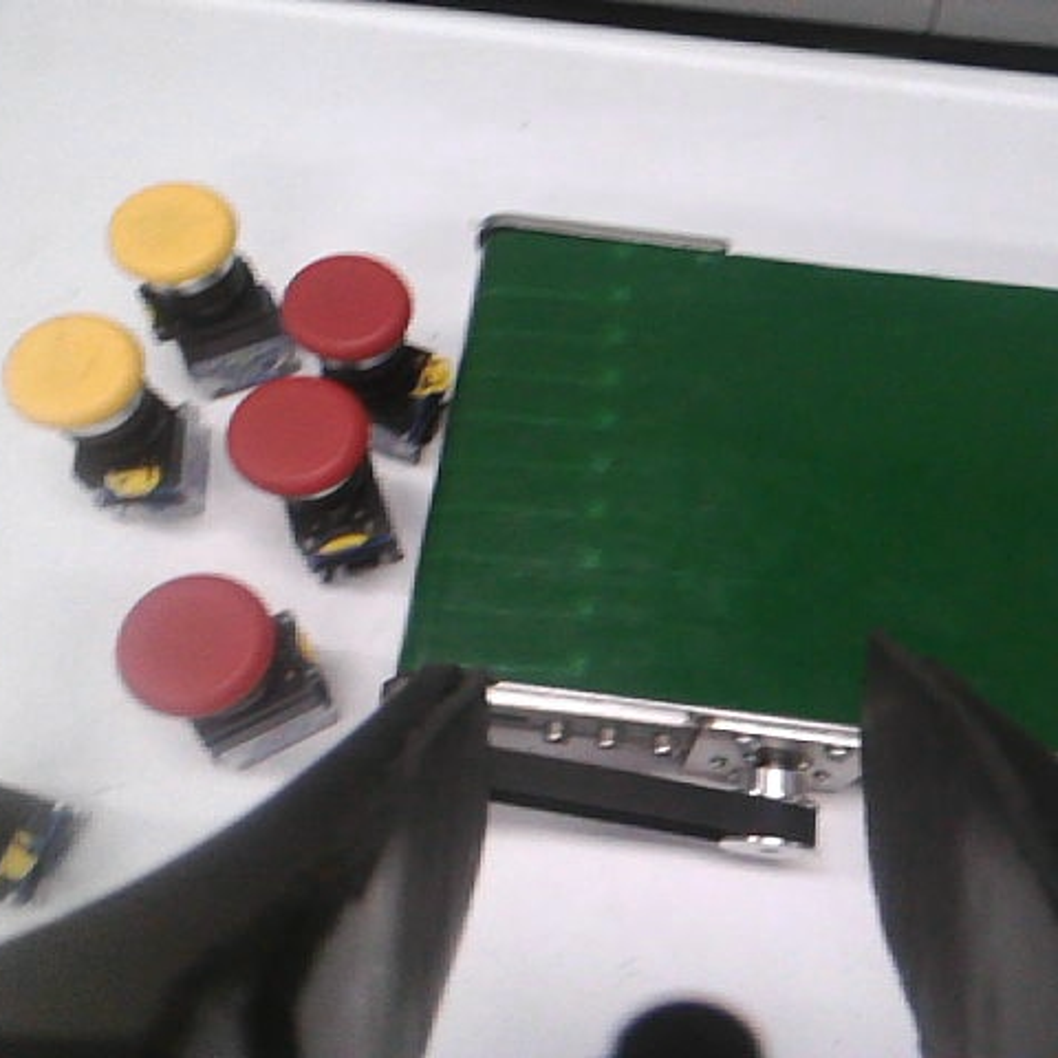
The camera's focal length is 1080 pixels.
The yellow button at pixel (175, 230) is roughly 36 millimeters across.
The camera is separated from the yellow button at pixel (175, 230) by 329 millimeters.
